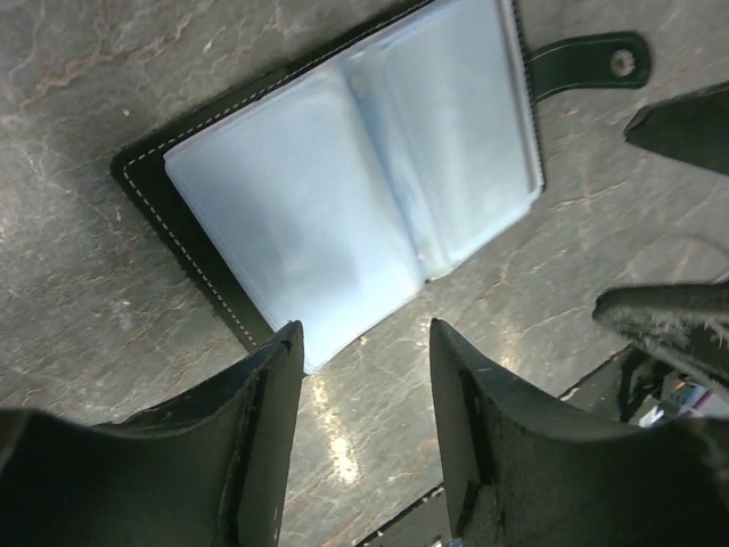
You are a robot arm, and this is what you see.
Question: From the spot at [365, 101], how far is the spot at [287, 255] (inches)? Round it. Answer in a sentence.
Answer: The spot at [365, 101] and the spot at [287, 255] are 2 inches apart.

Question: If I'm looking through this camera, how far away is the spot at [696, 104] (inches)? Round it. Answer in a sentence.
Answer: From the lens, the spot at [696, 104] is about 6 inches away.

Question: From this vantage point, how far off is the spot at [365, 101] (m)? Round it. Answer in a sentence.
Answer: The estimated depth of the spot at [365, 101] from the camera is 0.15 meters.

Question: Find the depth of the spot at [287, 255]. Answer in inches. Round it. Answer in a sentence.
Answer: Measured from the camera, the spot at [287, 255] is 6 inches away.

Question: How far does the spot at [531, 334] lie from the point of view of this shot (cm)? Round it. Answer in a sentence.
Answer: Measured from the camera, the spot at [531, 334] is 26 centimeters away.

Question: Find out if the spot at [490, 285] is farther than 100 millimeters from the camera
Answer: yep

